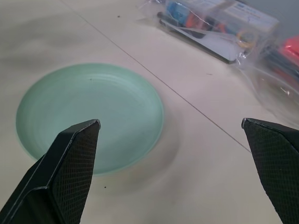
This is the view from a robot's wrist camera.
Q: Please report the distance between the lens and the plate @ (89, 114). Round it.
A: 29 centimetres.
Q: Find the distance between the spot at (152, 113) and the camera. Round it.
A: 30 centimetres.
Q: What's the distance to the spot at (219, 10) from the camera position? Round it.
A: 44 centimetres.
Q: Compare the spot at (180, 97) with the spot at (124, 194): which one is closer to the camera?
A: The spot at (124, 194).
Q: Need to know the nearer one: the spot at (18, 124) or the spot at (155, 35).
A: The spot at (18, 124).
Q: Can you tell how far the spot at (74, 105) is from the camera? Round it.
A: 30 centimetres.
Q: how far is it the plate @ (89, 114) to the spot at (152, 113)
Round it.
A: 9 centimetres.
